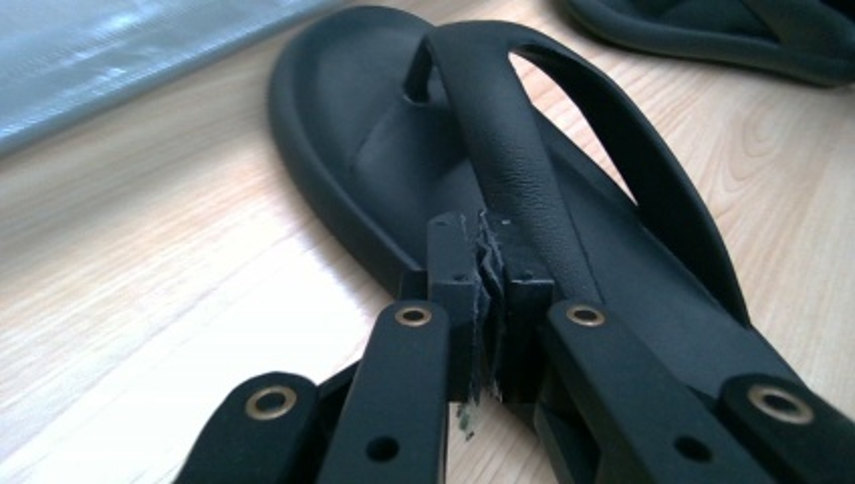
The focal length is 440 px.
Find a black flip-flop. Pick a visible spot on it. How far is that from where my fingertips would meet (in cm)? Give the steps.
Where the fingertips would meet: at (464, 271), depth ≈ 11.4 cm
Black flip-flop: at (416, 138), depth ≈ 18.3 cm
Ahead = object depth − fingertip depth = 18.3 − 11.4 = 6.9 cm
Right of the fingertips ≈ -1.4 cm
Down from the fingertips ≈ -5.1 cm
Distance = √(ahead² + right² + down²) = √(6.9² + (-1.4)² + (-5.1)²) = 8.7 cm
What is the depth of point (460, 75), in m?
0.149
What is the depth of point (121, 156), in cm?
16.2
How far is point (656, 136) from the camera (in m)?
0.163
